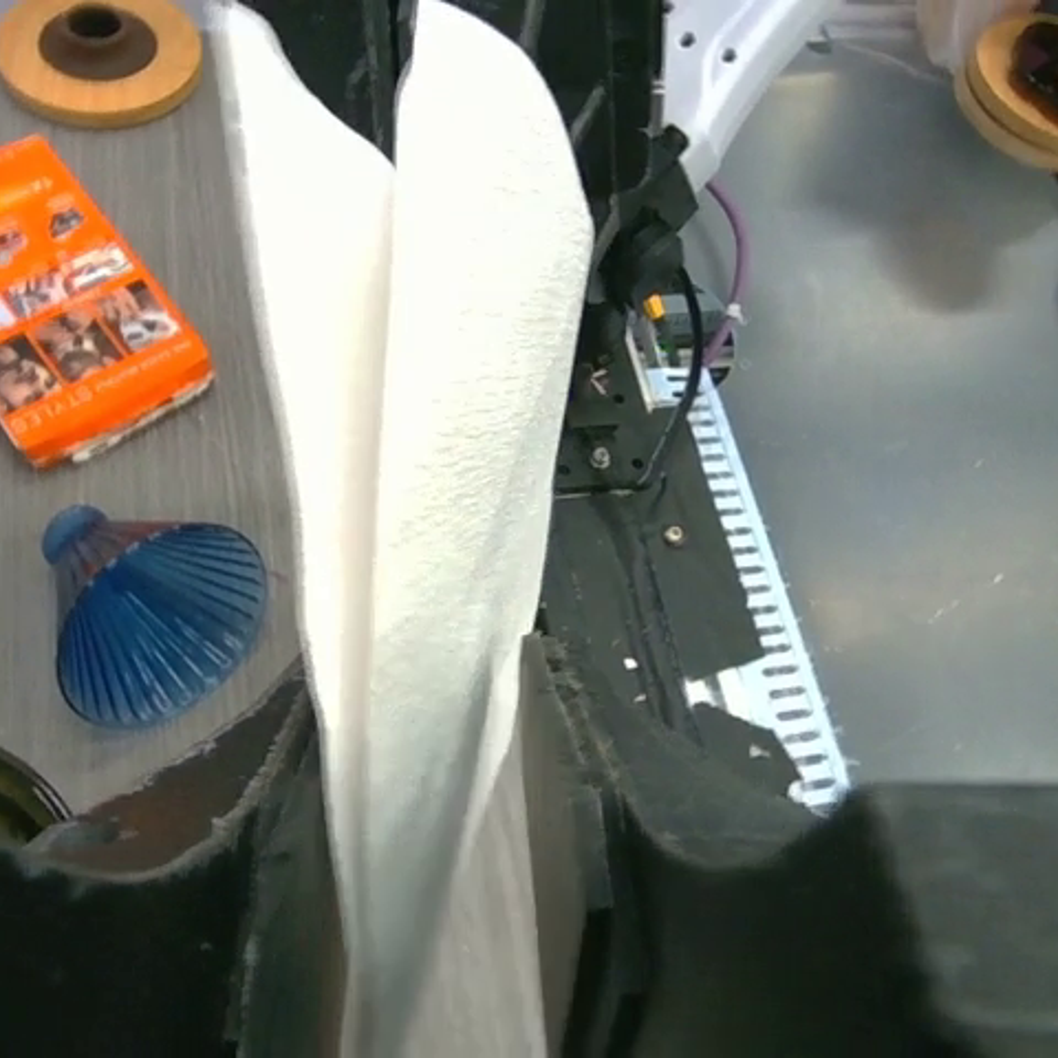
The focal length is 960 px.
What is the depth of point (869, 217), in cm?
61.5
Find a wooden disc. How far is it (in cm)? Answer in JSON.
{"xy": [100, 60], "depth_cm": 56.3}
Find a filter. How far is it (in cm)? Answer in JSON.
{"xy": [159, 578], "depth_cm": 40.4}
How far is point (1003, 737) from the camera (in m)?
0.465
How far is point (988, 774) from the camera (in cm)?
45.6
